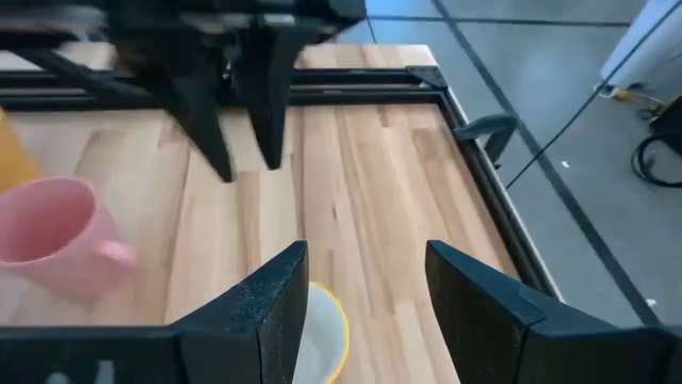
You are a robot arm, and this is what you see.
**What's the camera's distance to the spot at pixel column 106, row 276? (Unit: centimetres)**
32 centimetres

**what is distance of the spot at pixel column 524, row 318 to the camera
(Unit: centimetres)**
6 centimetres

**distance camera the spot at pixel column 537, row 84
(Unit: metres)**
2.22 metres

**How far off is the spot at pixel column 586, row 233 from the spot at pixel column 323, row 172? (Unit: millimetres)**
1531 millimetres

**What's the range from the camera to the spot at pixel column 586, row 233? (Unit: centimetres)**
151 centimetres

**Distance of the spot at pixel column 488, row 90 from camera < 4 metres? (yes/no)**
yes

